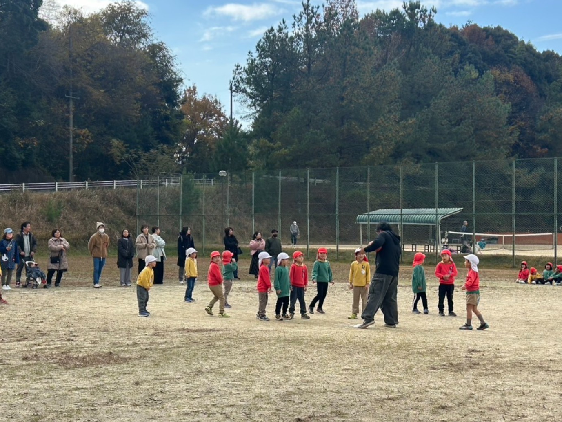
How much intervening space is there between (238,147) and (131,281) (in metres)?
36.9

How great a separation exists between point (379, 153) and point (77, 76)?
23.7m

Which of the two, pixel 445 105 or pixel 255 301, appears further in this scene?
pixel 445 105

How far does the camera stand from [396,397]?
903cm

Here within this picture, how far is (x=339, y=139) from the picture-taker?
191ft

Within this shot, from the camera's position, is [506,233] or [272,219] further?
[272,219]

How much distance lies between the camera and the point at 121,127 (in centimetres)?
6561

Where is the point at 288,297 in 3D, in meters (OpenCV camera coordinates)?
(0.15, 1.70, 16.43)

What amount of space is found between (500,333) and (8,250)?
1276 centimetres

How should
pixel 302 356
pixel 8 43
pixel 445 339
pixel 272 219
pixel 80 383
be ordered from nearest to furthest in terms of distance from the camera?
pixel 80 383
pixel 302 356
pixel 445 339
pixel 272 219
pixel 8 43

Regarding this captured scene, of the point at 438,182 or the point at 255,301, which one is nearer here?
the point at 255,301

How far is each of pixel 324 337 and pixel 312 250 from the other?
25.0m

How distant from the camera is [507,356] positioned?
11693 mm

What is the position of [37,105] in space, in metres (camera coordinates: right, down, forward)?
(-18.16, -7.85, 60.91)

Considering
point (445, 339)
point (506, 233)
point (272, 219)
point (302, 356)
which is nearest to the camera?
point (302, 356)

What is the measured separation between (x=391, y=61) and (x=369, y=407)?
63839mm

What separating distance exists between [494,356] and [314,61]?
5540 cm

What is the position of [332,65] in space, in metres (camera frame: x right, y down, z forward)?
(3.89, -11.10, 63.63)

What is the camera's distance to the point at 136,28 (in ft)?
237

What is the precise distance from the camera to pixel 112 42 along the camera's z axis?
6958cm

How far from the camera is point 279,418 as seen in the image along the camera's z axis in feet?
26.4

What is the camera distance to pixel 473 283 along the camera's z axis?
14.6 meters

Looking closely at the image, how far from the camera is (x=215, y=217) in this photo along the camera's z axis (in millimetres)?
41047
